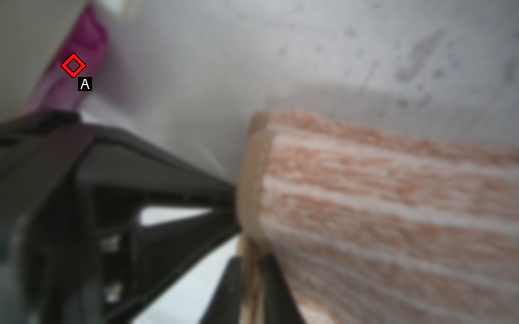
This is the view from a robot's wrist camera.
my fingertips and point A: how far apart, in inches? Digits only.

5.6

